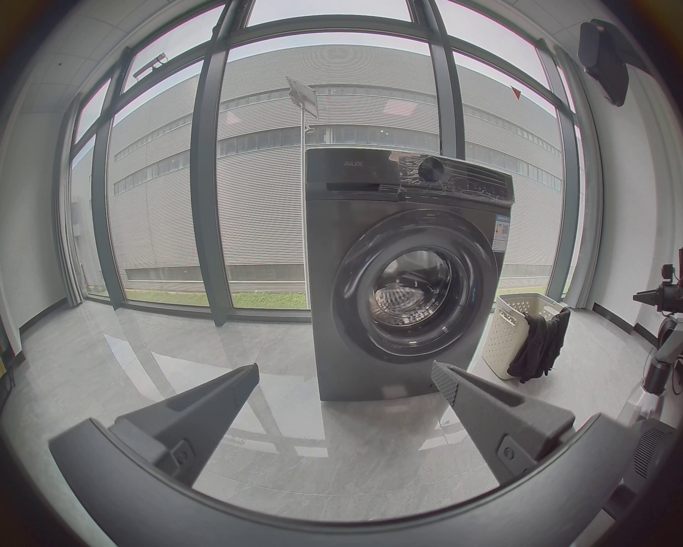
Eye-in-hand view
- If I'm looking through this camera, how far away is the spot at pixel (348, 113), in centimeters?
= 84.7
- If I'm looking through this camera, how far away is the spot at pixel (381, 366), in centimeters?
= 55.3
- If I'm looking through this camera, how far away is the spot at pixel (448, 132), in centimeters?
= 80.4
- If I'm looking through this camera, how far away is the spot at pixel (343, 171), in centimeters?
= 37.3
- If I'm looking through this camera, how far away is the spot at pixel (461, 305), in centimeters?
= 48.1
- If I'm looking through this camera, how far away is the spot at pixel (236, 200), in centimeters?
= 100.2
